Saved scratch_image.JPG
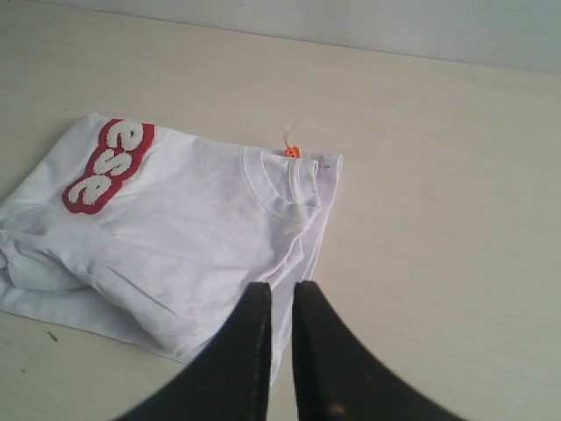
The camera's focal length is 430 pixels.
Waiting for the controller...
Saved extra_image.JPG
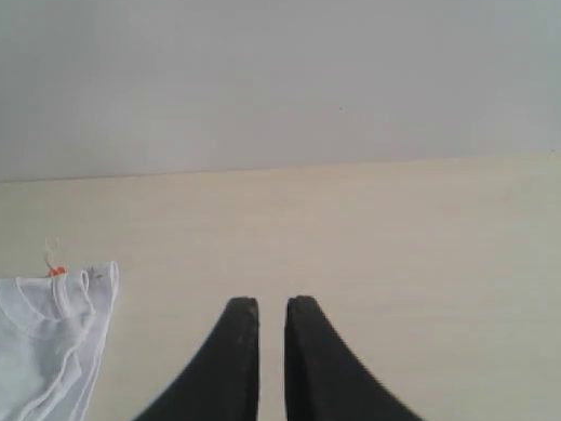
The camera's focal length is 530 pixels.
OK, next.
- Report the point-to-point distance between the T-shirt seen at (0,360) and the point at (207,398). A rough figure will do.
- 41 cm
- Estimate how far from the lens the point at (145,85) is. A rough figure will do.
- 61 cm
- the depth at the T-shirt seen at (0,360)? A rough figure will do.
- 42 cm
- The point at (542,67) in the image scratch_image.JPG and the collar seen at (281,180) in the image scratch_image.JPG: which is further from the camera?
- the point at (542,67) in the image scratch_image.JPG
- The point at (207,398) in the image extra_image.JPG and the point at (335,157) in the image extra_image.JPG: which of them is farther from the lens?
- the point at (335,157) in the image extra_image.JPG
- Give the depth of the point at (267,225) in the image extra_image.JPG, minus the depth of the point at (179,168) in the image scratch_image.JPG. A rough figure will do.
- 11 cm
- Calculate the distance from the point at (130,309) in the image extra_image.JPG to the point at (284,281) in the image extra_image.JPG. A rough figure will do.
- 14 cm
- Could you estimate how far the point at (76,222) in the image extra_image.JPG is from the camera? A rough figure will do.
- 60 cm
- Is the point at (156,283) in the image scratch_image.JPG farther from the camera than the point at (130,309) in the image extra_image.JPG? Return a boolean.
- false
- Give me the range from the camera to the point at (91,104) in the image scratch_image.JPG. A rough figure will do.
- 57 cm
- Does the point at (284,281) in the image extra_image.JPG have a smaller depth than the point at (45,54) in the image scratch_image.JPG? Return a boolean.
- true
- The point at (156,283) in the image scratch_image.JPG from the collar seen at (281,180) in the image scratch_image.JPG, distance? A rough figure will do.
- 16 cm
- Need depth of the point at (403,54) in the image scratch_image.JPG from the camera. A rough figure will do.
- 58 cm
